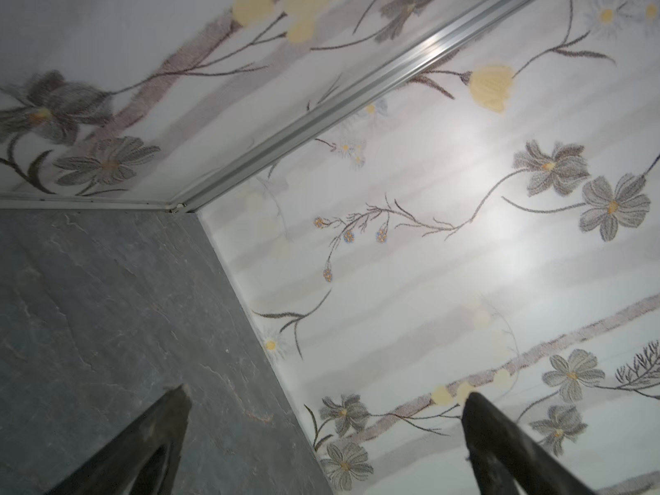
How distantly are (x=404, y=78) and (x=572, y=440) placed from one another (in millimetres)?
710

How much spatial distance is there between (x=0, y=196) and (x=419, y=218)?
566mm

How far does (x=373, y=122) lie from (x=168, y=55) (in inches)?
13.76

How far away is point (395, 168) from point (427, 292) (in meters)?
0.23

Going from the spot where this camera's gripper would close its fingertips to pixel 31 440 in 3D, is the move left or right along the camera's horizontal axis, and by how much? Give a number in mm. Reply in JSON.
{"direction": "left", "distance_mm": 216}

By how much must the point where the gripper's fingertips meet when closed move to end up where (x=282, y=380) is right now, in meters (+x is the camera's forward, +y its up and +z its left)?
(0.483, -0.211, 0.097)

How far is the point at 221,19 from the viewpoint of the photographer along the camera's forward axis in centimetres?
23.9

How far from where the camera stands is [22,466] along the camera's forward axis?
19.0 cm

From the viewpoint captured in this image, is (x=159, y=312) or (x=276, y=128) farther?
(x=276, y=128)

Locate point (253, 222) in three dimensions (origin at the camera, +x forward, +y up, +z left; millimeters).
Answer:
(553, 46, 154)

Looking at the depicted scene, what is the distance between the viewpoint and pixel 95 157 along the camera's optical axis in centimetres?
31.0

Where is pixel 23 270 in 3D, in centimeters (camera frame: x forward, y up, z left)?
(23.6, -1.9, 26.8)

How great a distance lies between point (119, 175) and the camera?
0.36m

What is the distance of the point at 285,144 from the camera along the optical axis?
496mm

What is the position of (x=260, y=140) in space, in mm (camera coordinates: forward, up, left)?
(489, 178, 125)

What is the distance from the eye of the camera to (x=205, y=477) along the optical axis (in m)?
0.31

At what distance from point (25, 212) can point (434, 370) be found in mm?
637

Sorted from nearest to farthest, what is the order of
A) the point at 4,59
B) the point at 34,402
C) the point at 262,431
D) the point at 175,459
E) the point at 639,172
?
the point at 175,459, the point at 4,59, the point at 34,402, the point at 262,431, the point at 639,172

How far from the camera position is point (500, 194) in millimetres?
502

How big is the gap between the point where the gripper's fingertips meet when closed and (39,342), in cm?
27.4

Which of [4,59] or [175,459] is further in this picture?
[4,59]

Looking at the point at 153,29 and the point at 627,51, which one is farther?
the point at 627,51

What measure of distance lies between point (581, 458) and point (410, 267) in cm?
47.8

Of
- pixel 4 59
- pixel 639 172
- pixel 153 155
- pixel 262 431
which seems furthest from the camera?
pixel 639 172

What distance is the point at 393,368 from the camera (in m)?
0.56

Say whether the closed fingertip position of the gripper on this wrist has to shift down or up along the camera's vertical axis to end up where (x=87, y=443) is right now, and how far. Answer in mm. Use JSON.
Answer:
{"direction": "down", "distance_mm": 102}

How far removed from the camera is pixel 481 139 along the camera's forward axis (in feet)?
1.61
